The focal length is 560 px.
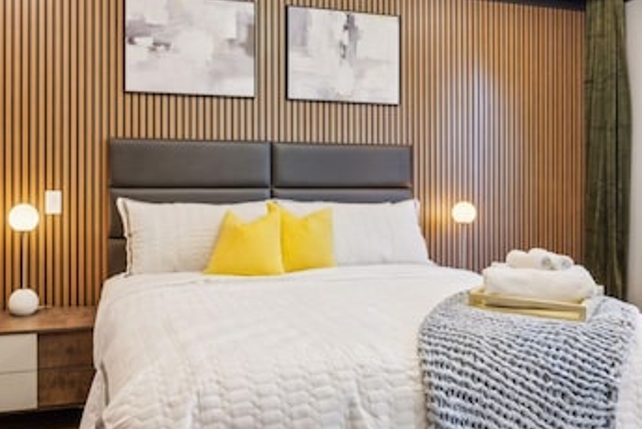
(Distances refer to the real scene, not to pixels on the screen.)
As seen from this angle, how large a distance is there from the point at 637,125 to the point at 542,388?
3.33m

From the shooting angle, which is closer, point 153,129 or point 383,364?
point 383,364

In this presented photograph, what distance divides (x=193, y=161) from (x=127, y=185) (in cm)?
41

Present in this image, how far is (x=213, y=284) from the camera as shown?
2443mm

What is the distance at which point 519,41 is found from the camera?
423 cm

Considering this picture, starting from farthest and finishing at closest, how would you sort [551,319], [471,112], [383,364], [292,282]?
[471,112] > [292,282] > [551,319] > [383,364]

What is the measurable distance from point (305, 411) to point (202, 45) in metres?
2.56

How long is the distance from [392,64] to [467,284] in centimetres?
180

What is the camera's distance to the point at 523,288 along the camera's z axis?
200 centimetres

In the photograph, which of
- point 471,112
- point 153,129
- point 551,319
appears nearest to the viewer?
point 551,319

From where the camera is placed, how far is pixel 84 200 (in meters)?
3.09

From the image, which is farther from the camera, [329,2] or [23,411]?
[329,2]

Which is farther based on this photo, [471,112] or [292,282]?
[471,112]

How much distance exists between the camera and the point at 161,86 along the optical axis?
127 inches

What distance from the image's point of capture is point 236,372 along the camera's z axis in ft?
4.43

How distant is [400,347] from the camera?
1.57m

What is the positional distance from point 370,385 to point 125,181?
2.19 meters

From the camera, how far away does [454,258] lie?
161 inches

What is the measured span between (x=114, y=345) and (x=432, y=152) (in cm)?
279

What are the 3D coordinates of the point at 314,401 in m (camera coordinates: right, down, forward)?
(-0.02, 0.44, 1.35)

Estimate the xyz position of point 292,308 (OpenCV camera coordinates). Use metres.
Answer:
(-0.11, 0.33, 1.98)

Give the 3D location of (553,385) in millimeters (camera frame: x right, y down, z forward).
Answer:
(580, 432, 1545)

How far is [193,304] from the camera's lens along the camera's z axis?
1992mm
